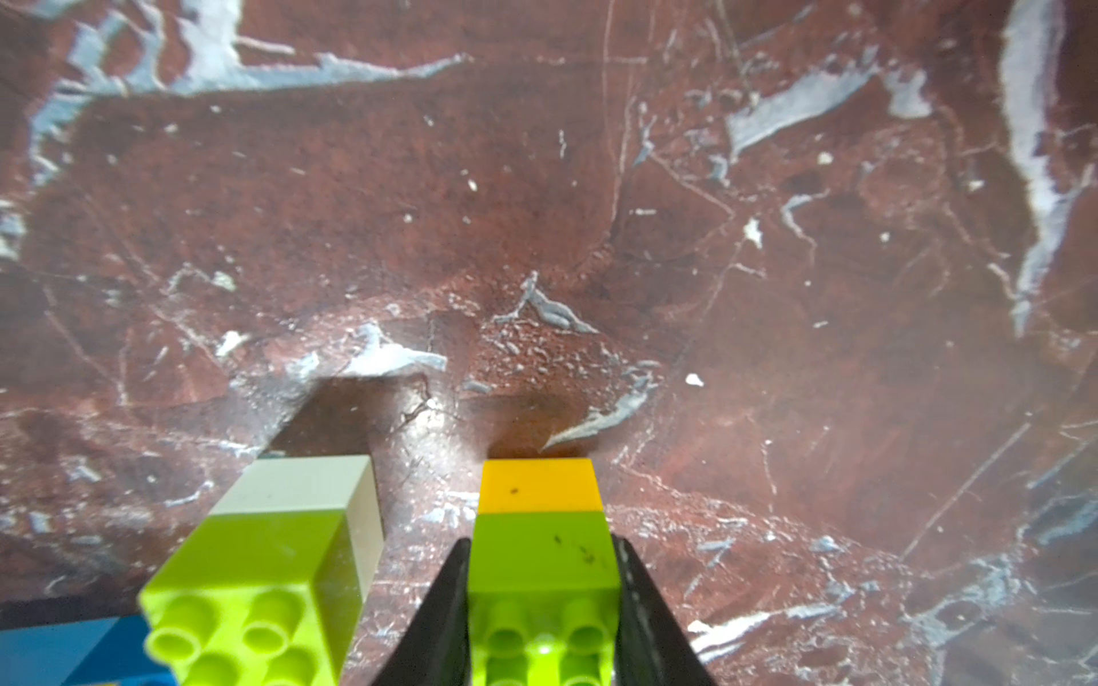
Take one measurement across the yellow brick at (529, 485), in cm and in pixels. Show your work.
Real span ~ 3.1 cm
Opposite edges: (481, 486), (596, 484)
Apparent span = sqrt((596 - 481)**2 + (486 - 484)**2) = 115 px
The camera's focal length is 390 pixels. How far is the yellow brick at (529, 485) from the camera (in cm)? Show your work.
Distance from the camera = focal length * real span / apparent span = 390 * 3.1 / 115 = 10.5 cm
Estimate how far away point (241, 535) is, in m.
0.086
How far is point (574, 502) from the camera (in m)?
0.097
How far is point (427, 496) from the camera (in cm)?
11.8
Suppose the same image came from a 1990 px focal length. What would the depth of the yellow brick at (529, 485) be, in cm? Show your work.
Distance from the camera = focal length * real span / apparent span = 1990 * 3.1 / 115 = 53.6 cm
